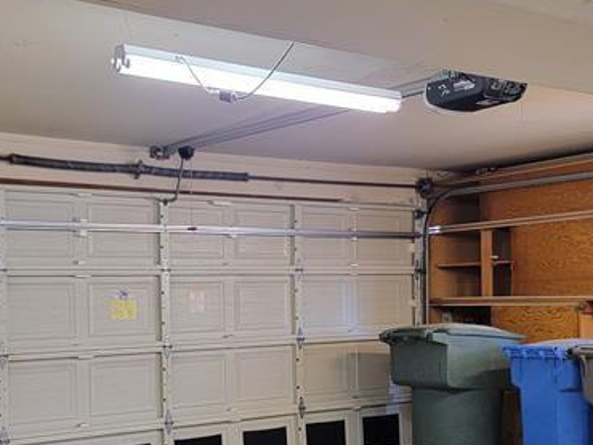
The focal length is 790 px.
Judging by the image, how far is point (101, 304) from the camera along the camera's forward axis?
5661 millimetres

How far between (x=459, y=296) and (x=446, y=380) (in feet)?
5.41

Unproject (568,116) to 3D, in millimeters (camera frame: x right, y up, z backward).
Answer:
(1730, 669, -5242)

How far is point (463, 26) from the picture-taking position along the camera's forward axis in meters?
2.21

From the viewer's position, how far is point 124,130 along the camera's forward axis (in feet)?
17.6

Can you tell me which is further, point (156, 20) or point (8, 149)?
point (8, 149)

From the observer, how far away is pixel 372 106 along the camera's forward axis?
3926mm

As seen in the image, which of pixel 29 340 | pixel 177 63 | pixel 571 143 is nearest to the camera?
pixel 177 63

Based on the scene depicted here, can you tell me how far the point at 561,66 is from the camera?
2.65 m

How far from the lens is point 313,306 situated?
266 inches

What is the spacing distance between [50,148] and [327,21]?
3.90m

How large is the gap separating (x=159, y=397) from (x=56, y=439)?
0.82m

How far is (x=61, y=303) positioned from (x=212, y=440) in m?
1.63

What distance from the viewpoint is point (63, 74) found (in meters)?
4.00

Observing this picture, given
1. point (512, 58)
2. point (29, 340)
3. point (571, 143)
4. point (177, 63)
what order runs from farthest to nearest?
point (571, 143)
point (29, 340)
point (177, 63)
point (512, 58)

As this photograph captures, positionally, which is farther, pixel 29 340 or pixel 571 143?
pixel 571 143

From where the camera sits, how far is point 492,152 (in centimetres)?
665

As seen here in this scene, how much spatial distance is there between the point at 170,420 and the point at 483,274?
3077mm

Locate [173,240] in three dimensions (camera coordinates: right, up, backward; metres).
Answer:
(-0.94, -0.15, -6.04)

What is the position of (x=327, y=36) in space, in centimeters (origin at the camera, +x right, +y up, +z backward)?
(8, 51, -226)

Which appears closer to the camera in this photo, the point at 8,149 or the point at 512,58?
the point at 512,58

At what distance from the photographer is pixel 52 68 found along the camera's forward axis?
153 inches

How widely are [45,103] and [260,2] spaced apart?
2961 mm
